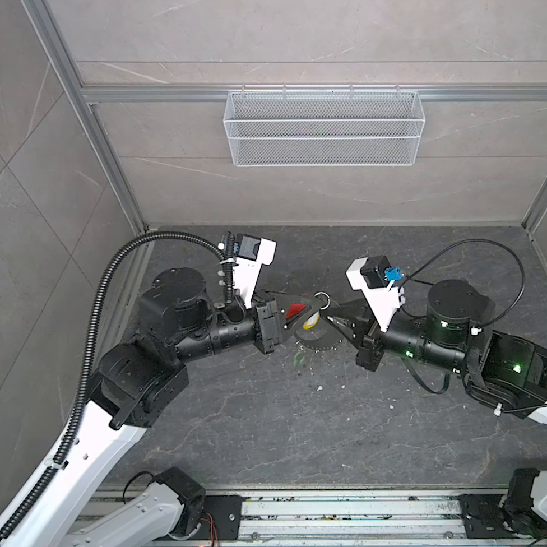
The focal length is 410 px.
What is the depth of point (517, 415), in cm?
47.4
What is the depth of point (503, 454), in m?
0.83
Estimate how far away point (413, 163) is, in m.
0.96
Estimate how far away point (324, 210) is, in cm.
122.5
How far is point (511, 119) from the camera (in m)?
1.00
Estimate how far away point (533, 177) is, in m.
1.14
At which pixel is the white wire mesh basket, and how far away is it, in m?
(349, 133), 0.900 m
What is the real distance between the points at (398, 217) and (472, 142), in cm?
31.3
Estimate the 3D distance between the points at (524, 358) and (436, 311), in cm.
12.4
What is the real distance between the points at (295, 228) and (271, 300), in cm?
73.9
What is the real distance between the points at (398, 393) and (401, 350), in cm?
43.4
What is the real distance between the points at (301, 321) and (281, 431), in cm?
41.4
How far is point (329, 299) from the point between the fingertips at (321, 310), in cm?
3.1
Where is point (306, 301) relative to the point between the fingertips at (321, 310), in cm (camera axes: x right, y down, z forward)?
-2.1, -1.7, -3.7
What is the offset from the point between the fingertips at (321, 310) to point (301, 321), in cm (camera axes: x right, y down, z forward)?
-2.8, 1.0, -3.9
